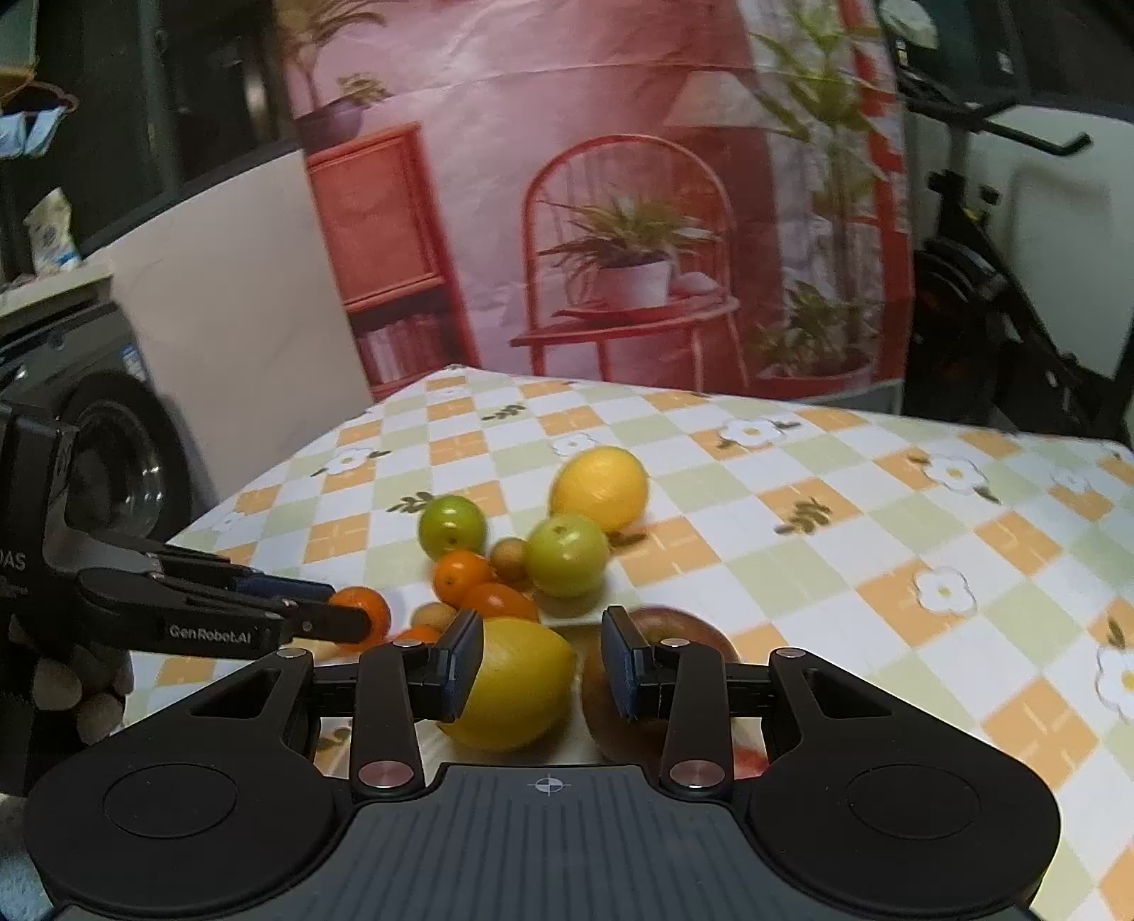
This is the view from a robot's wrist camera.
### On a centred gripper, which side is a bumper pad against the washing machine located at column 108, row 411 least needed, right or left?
right

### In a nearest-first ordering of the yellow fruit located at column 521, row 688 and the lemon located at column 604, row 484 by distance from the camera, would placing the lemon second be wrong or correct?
correct

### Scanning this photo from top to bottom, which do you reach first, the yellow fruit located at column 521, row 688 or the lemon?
the lemon

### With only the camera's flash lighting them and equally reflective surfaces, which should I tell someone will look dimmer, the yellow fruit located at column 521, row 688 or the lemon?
the lemon

